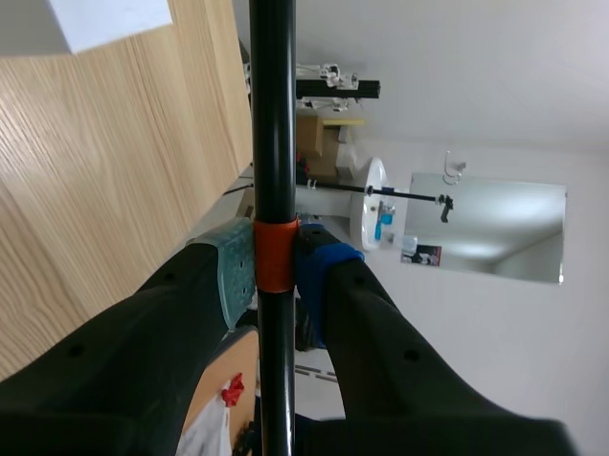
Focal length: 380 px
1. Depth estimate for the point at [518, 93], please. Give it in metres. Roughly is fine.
Somewhere near 1.79 m.
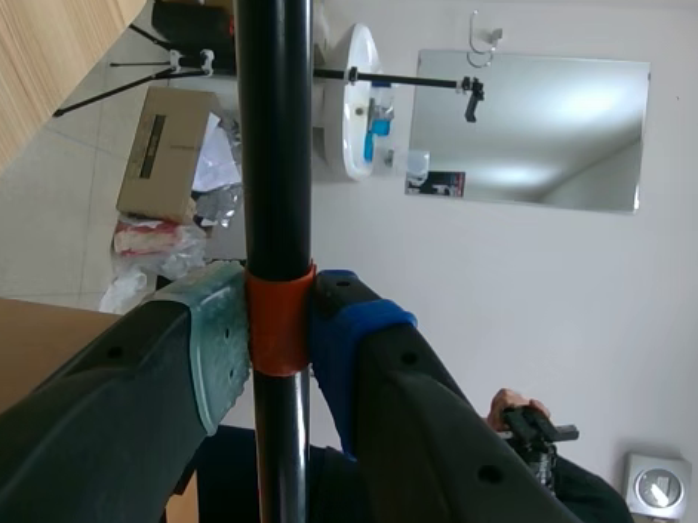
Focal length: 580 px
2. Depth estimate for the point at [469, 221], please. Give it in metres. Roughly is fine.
Somewhere near 2.43 m.
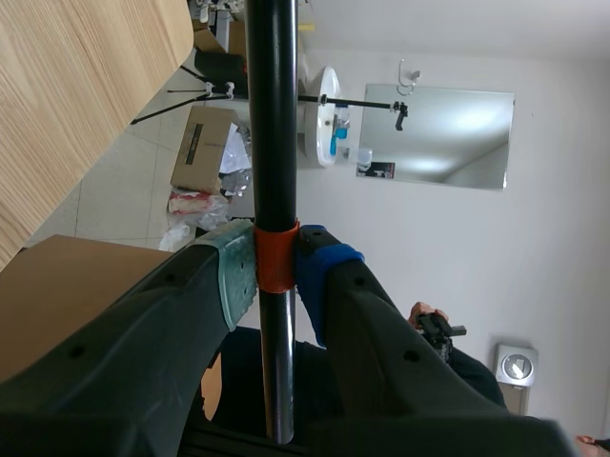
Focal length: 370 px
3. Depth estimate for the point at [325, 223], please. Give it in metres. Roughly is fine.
Somewhere near 2.47 m.
